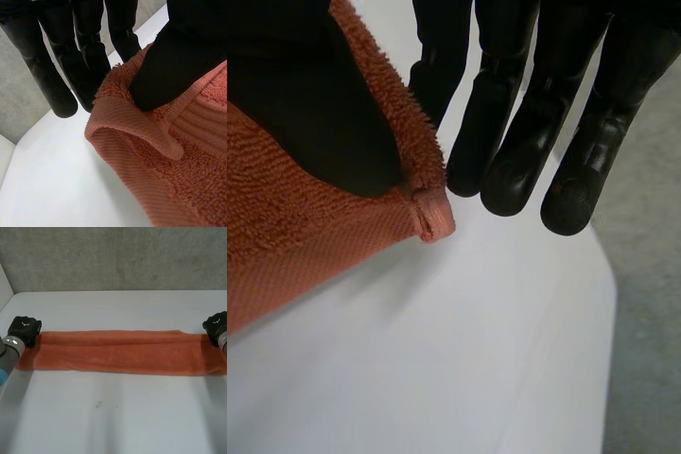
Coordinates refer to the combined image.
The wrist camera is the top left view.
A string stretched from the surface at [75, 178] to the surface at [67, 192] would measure 2.0 cm.
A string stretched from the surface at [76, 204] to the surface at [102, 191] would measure 4.2 cm.
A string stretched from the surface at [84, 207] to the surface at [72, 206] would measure 2.4 cm.
